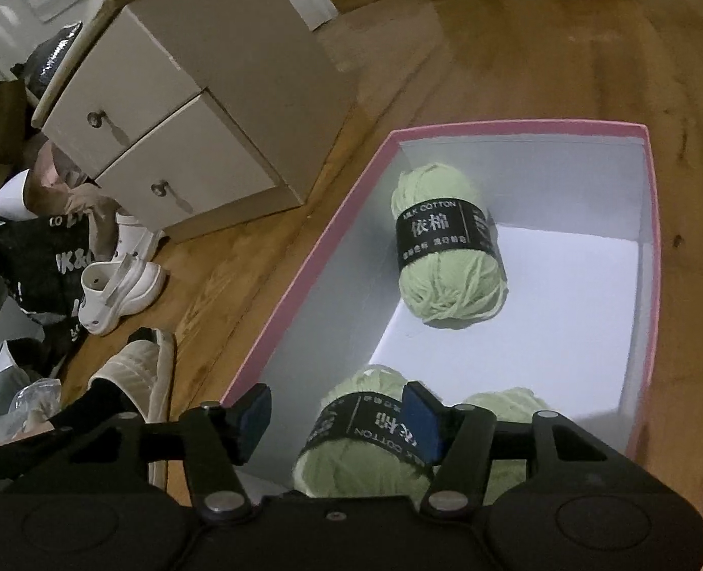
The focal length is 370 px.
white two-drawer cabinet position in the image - [179, 121]
